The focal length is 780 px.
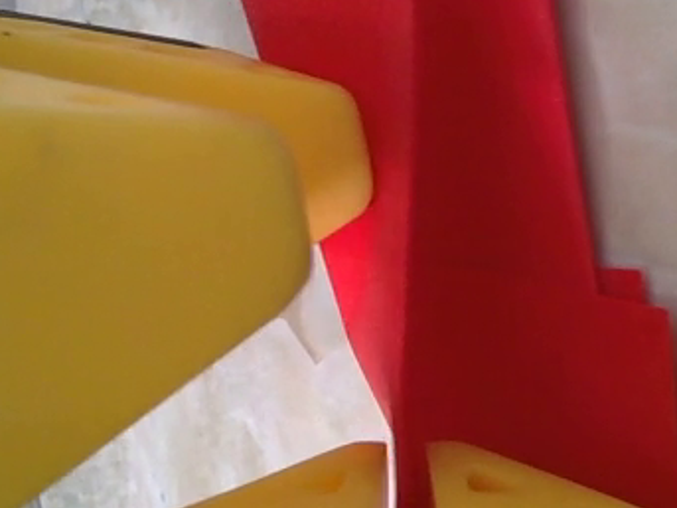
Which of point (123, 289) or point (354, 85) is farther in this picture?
point (354, 85)

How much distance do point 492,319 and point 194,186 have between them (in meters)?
0.047

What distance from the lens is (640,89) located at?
0.078 metres

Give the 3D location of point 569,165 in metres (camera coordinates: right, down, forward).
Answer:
(0.026, -0.010, 0.085)

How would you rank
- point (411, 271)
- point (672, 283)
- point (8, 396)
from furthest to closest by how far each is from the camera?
point (411, 271) > point (672, 283) > point (8, 396)

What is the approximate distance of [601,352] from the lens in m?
0.083

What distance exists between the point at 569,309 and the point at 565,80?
0.086ft

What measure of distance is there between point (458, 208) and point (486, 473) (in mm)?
35

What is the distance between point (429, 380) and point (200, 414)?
0.398 feet

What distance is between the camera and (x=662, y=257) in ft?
0.254

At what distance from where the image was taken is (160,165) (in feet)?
0.207

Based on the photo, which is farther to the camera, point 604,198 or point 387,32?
point 387,32

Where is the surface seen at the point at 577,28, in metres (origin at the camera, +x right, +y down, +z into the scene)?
(0.027, -0.026, 0.085)

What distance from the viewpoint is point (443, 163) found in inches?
4.06

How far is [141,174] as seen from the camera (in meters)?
0.062

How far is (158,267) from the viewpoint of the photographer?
0.064 metres

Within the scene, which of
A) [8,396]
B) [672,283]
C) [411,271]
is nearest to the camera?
[8,396]

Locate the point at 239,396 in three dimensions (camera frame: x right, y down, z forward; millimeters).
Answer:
(-23, 33, 188)

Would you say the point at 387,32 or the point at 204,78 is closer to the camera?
the point at 204,78

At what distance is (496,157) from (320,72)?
46 mm

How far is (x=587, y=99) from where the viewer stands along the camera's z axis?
0.084 m

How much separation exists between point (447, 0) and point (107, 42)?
43mm

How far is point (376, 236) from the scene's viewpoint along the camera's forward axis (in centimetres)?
12.1
